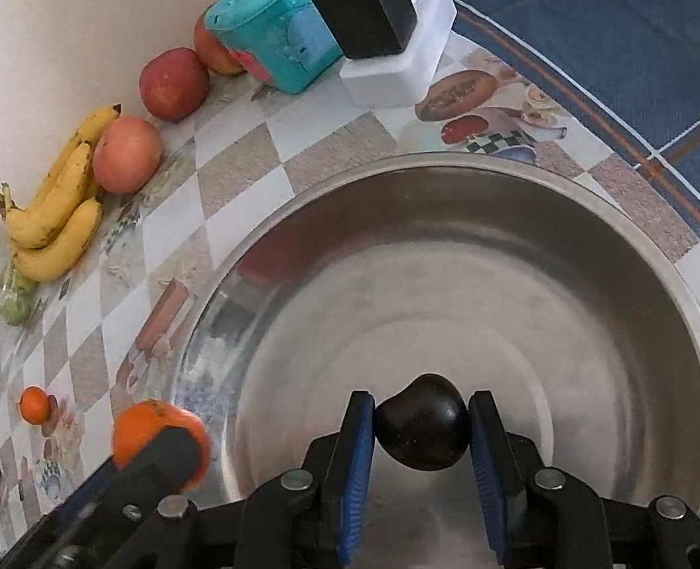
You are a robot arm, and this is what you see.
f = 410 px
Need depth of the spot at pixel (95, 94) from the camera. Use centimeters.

37 centimeters

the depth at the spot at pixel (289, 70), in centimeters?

27 centimeters

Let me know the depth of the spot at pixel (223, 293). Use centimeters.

20 centimeters

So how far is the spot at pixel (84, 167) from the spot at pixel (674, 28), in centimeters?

51 centimeters

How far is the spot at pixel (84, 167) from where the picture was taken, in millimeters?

333 millimeters

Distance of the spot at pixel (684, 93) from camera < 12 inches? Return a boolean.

true

